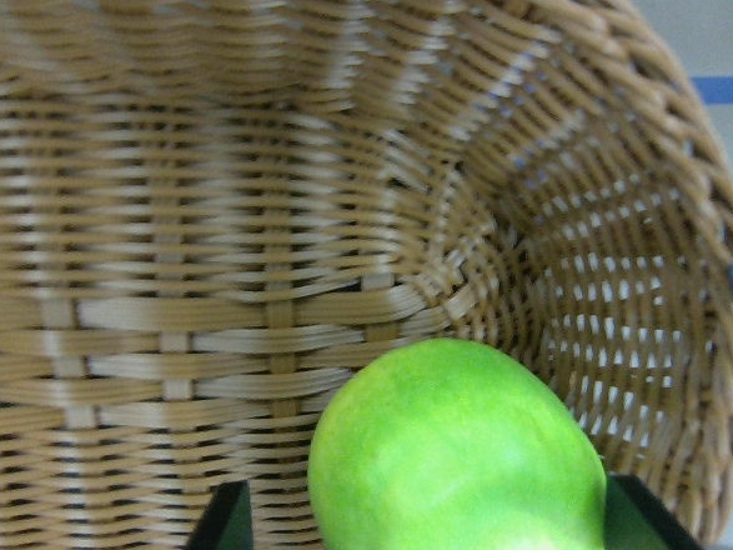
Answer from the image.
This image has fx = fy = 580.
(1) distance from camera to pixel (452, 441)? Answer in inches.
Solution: About 5.7 in from the camera.
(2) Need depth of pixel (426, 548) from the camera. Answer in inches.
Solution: Roughly 5.4 in from the viewpoint.
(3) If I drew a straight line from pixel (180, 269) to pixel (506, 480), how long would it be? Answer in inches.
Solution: Around 4.6 in, point to point.
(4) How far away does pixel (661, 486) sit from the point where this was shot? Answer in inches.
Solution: 6.7 in or so.
